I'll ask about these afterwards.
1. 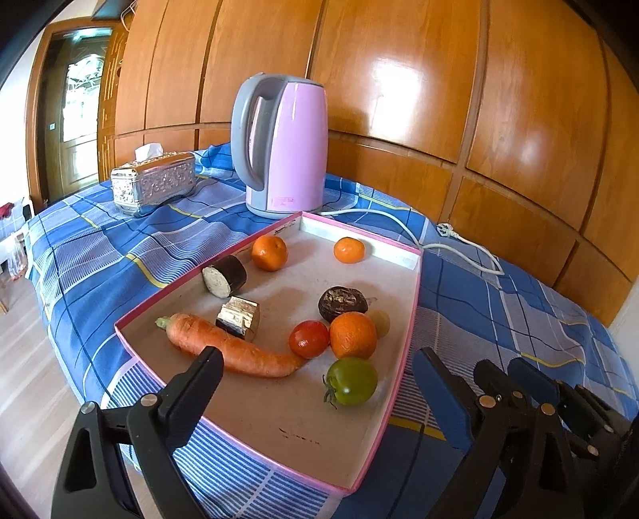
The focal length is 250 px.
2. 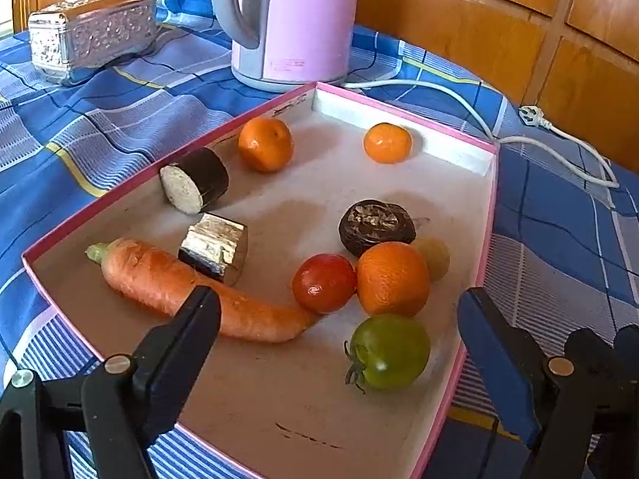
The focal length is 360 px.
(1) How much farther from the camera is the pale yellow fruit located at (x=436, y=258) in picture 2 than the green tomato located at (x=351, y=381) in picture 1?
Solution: 48 millimeters.
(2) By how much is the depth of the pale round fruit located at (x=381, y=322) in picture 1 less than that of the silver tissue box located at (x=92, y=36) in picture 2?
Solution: 155 millimeters.
